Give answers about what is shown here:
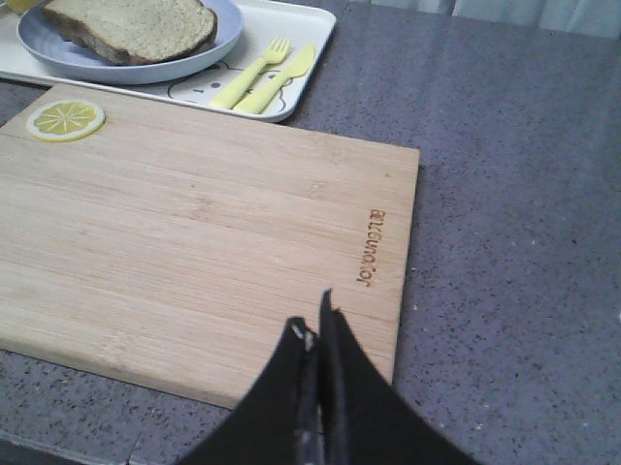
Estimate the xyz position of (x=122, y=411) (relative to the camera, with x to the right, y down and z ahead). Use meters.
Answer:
(-0.094, 0.097, 0.246)

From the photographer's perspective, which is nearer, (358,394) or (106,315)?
(358,394)

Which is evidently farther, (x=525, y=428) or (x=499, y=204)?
(x=499, y=204)

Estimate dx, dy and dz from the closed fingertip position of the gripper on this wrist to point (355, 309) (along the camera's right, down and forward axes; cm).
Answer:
(2.5, 2.0, 16.3)

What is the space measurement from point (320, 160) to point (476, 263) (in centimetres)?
14.1

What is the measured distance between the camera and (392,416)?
72mm

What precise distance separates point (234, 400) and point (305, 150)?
21.2cm

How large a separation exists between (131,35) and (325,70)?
20.0 cm

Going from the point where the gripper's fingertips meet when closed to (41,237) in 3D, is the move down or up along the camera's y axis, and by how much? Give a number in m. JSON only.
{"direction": "up", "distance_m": 0.021}

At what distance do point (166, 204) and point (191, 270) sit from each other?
65 mm

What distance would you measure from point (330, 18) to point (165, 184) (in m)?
0.363

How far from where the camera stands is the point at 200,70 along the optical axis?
1.578ft

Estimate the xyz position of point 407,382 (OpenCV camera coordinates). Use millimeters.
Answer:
(55, 89, 265)

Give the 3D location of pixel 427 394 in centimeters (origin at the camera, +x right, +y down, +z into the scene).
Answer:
(6.5, 9.4, 26.1)

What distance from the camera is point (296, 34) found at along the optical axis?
1.917 ft

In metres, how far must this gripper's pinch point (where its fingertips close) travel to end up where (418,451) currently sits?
0.055

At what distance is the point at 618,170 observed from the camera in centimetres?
42.6

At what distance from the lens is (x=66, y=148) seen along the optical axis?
37.4cm

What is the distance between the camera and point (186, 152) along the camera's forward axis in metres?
0.380

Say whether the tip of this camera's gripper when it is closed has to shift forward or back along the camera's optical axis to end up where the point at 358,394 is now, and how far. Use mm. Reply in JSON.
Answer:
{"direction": "back", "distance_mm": 38}

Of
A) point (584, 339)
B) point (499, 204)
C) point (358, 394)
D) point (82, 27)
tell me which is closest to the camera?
point (358, 394)

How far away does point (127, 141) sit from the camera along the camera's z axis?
38.5 cm

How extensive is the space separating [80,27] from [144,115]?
0.125 m

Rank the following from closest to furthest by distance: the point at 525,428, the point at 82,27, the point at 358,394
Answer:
the point at 358,394 < the point at 525,428 < the point at 82,27

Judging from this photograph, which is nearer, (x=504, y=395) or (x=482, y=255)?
(x=504, y=395)

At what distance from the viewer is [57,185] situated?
343 millimetres

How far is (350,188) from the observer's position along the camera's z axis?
14.08 inches
